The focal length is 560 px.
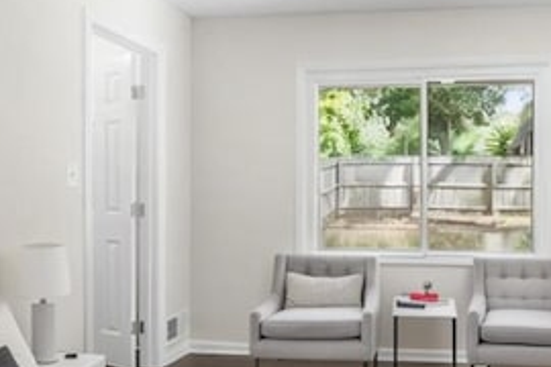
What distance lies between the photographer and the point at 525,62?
12.3 ft

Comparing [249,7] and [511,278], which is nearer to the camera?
[511,278]

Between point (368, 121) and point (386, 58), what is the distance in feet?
1.65

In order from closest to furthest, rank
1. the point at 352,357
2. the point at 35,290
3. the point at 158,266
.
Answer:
the point at 35,290, the point at 352,357, the point at 158,266

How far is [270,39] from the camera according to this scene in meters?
4.42

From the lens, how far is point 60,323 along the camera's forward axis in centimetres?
324

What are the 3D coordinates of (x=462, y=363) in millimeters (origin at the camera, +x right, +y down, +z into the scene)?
(1344, 1298, 3773)

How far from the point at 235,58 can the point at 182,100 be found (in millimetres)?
518

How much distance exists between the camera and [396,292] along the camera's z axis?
405 centimetres

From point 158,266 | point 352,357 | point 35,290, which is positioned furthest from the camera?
point 158,266

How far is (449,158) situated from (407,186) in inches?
15.5

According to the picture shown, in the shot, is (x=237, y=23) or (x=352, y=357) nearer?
(x=352, y=357)

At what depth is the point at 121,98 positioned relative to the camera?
4.21 meters

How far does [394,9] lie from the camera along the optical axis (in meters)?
4.04

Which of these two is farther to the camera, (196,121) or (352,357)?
(196,121)

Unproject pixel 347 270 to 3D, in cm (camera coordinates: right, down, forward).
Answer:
(54, 62, 393)

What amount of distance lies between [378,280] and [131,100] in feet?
6.91

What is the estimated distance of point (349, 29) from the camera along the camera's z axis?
422 centimetres

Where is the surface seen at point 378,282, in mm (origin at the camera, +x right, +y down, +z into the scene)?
(756, 707, 3904)

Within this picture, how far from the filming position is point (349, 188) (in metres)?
4.33

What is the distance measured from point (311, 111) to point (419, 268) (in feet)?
4.82

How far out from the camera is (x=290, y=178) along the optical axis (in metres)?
4.35

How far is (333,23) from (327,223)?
1.54 meters
